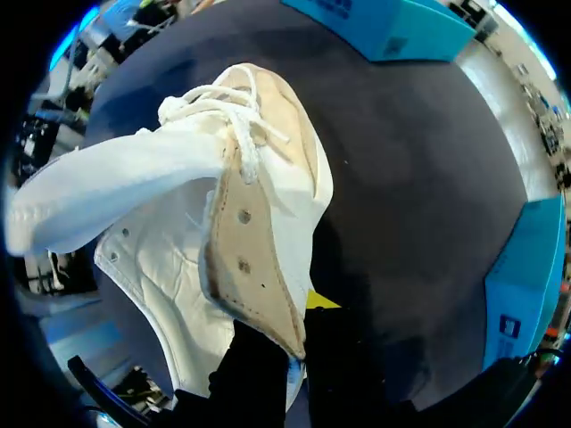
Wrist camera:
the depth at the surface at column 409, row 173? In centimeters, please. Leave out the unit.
19.7
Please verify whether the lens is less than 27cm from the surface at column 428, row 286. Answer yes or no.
yes
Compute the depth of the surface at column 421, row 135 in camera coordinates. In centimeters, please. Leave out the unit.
20.0
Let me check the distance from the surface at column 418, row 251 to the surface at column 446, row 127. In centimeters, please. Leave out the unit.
20.6
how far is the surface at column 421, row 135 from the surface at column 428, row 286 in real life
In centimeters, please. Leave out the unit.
20.3
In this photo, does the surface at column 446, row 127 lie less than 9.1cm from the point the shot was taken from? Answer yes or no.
no
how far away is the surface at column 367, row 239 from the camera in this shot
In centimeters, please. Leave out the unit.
19.3
